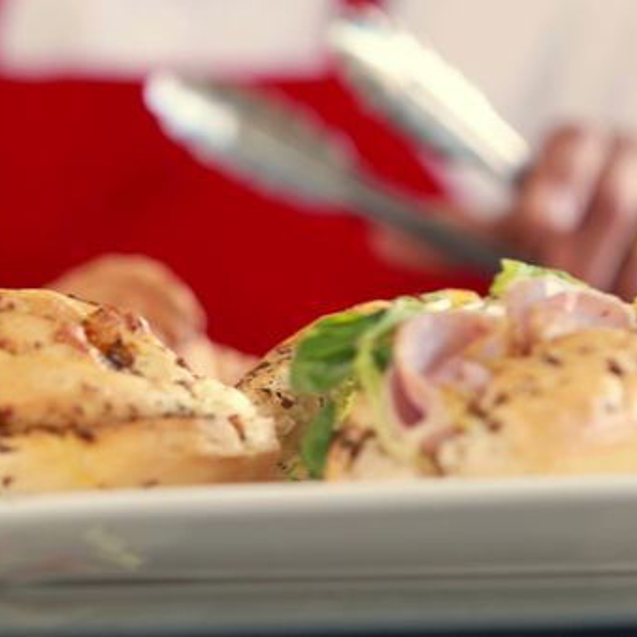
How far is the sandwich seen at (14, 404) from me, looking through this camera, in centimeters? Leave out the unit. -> 73
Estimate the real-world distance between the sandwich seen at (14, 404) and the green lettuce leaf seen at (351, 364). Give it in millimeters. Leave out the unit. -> 85
